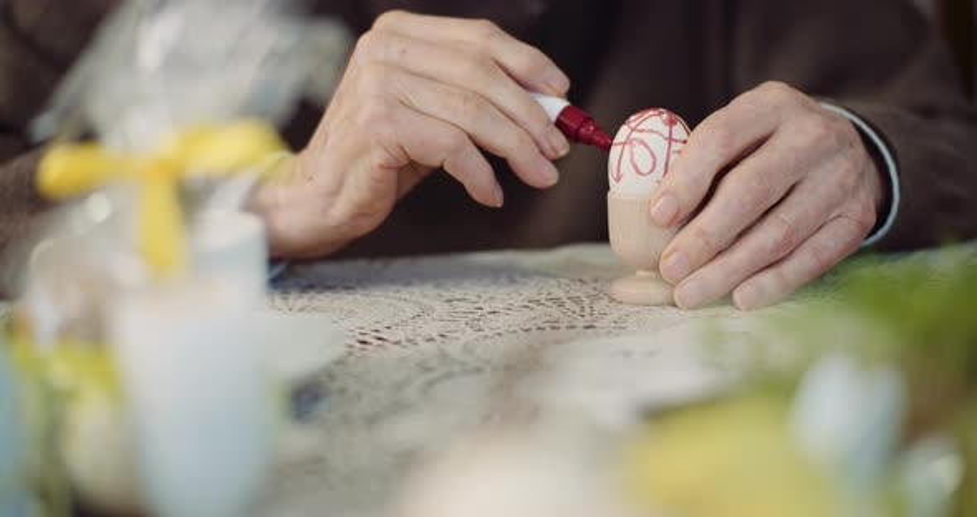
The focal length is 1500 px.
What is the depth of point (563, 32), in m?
1.211
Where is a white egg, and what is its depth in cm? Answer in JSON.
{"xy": [644, 151], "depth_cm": 77.9}
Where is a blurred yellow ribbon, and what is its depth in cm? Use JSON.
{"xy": [161, 176], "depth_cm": 56.3}
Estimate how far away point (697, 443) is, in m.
0.526
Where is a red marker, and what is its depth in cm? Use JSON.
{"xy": [573, 121], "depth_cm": 82.3}
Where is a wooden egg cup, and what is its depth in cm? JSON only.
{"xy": [638, 251], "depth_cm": 79.5}
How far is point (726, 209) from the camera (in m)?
0.786
